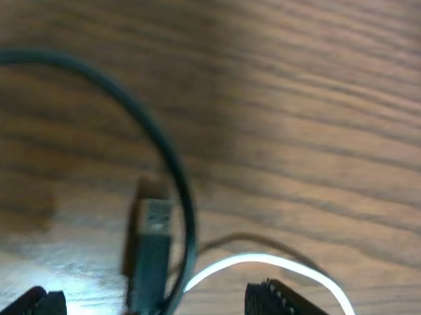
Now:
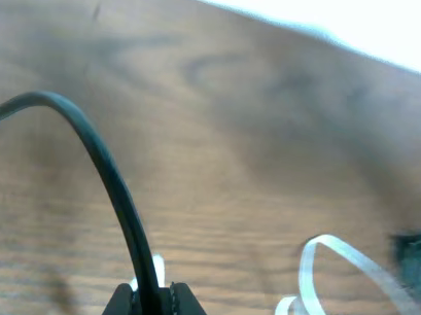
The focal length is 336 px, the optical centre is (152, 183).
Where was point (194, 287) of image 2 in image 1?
[376, 202]
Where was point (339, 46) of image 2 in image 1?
out of view
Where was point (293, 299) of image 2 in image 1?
out of view
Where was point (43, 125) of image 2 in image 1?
out of view
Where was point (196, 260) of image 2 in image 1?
[389, 157]
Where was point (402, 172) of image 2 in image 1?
out of view
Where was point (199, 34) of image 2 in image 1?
out of view
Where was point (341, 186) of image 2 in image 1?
out of view
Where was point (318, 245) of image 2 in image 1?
out of view
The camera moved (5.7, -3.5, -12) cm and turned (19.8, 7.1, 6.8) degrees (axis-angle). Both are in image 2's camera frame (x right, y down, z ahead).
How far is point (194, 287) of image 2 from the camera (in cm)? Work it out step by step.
In image 1: (376, 202)
Lens distortion: small
Without the rotation = (376, 202) rotated by (-19.8, -7.1, -6.8) degrees = (340, 294)
Disparity in x = 340 - 194 = 146 px
Pixels from centre = 340 - 152 = 188 px
Depth = (focal length * move right - pixels from centre * move ahead) / disparity = (336 * 5.7 - 188 * (-12)) / 146 = (1915.2 - (-2256)) / 146 = 4171.2 / 146 = 28.6 cm
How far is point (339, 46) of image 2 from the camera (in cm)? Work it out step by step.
In image 1: out of view, so can't triangulate
Depth ≈ 45.3 cm
